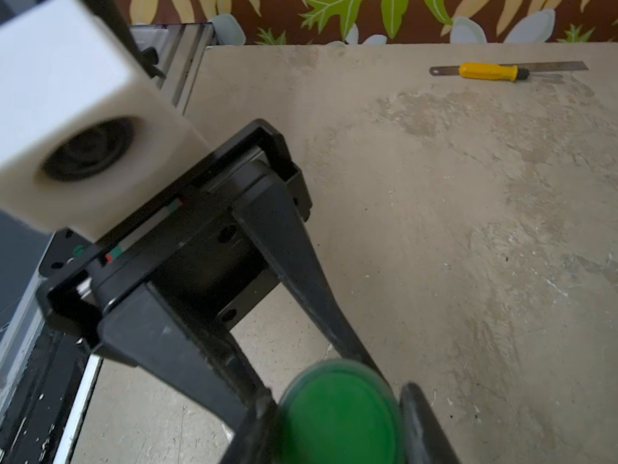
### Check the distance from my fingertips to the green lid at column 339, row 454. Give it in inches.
0.5 inches

